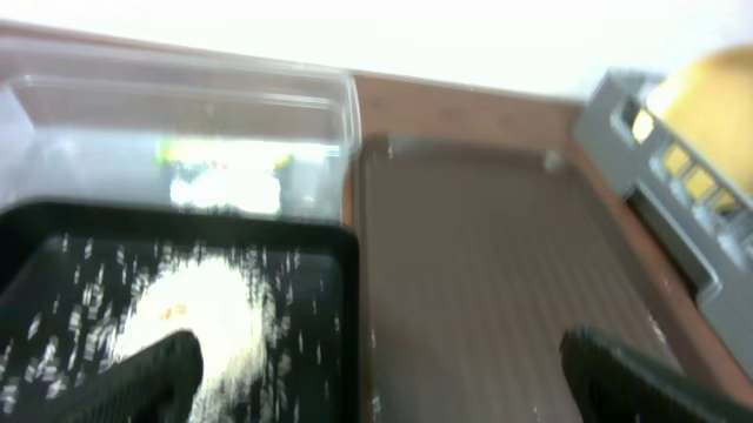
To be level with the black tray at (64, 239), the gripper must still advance 20 centimeters.
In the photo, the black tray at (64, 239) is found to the left of the gripper.
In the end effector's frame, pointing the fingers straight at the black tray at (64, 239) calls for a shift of 26 centimeters left and 9 centimeters down.
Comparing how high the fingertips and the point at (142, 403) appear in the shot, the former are higher.
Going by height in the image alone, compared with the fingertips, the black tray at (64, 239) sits higher.
